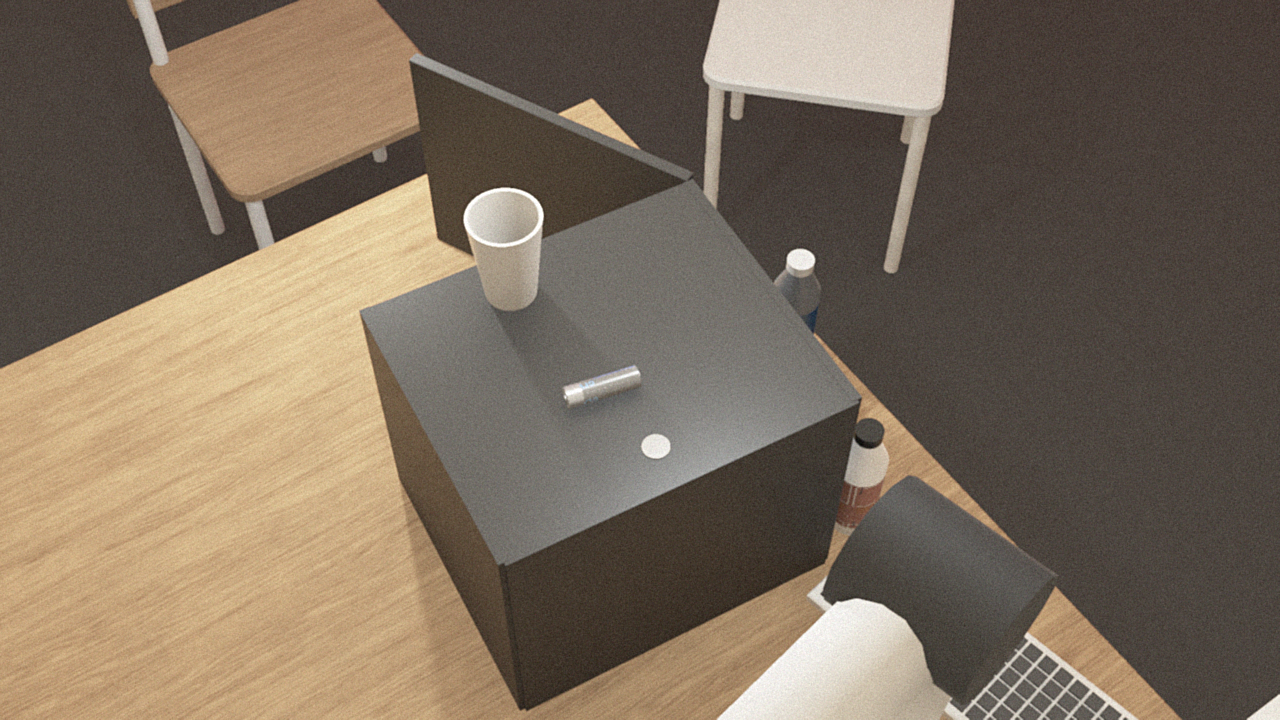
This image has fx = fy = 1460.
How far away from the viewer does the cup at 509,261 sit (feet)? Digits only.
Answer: 4.4
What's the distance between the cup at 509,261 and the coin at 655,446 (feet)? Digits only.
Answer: 0.7
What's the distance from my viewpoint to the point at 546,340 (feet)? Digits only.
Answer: 4.5
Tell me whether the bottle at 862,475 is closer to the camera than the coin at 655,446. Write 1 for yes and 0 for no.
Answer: 0
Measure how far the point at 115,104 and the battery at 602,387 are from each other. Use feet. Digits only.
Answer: 7.7
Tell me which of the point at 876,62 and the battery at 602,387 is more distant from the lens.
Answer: point at 876,62
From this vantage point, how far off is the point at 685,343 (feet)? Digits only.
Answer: 4.5
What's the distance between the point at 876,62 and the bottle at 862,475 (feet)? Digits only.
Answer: 4.5
